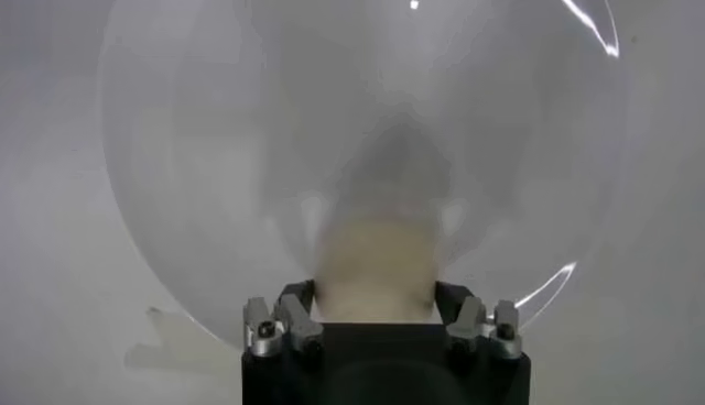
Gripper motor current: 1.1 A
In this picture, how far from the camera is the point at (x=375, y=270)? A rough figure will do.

around 23 cm

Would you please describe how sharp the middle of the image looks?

The middle of the image looks blurry and hazy.

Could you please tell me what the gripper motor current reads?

The gripper motor current reads 1.1 A.

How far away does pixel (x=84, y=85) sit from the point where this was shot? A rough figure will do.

around 22 cm

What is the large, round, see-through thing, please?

A clear plate or shallow bowl, it seems

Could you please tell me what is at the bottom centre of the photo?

It is a black robot gripper with grey metal parts on either side.

